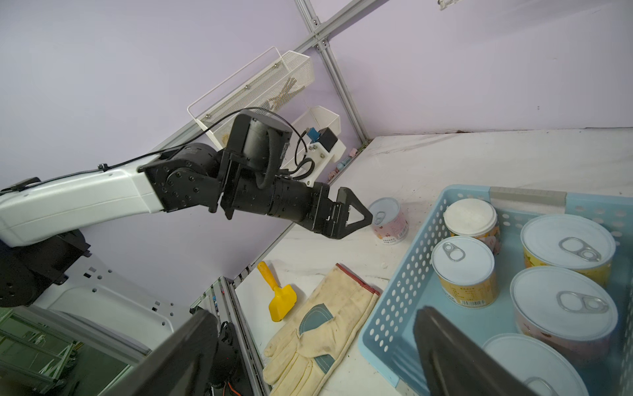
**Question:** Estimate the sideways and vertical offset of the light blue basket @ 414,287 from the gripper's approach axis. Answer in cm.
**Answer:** Right: 15.9 centimetres, down: 19.5 centimetres.

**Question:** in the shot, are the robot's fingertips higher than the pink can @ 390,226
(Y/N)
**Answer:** N.

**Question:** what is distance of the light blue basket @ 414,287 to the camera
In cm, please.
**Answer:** 35.3 centimetres.

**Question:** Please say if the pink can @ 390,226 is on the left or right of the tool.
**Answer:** Right.

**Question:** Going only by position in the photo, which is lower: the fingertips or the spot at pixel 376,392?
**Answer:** The spot at pixel 376,392.

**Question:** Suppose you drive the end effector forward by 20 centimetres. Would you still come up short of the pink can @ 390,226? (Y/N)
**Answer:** Y.

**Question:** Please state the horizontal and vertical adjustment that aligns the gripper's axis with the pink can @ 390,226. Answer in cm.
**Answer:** Right: 15.2 centimetres, down: 16.5 centimetres.

